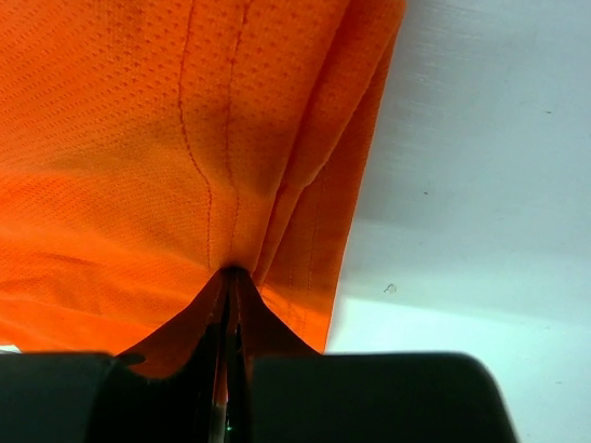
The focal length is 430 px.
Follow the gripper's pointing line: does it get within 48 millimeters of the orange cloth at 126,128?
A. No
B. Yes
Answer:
A. No
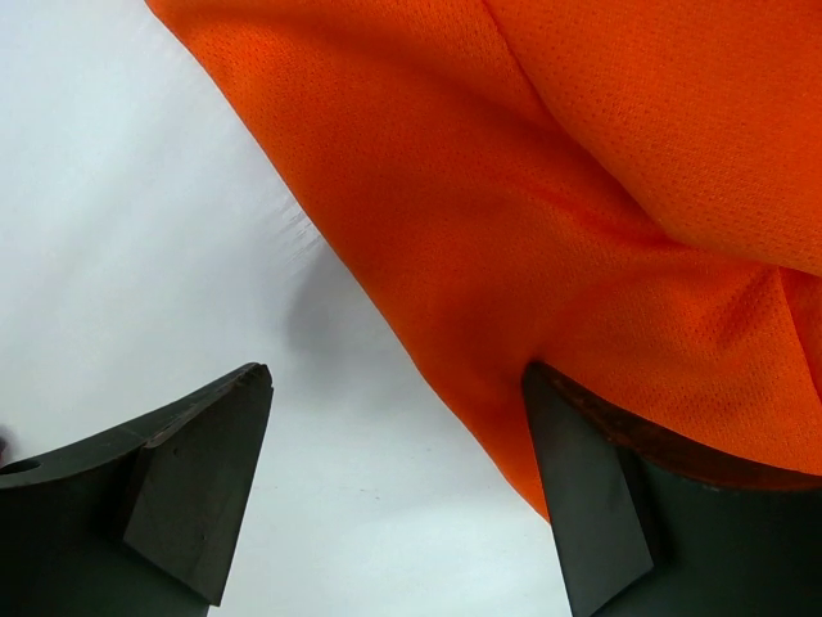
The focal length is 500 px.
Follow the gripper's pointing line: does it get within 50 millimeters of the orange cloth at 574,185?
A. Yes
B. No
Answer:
B. No
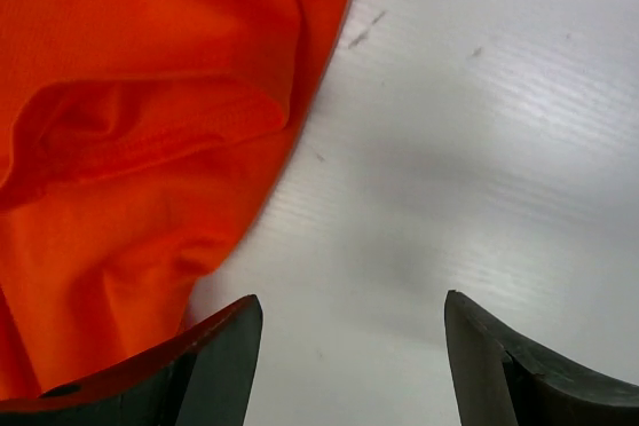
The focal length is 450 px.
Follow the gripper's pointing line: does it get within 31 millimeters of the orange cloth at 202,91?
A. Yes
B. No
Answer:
B. No
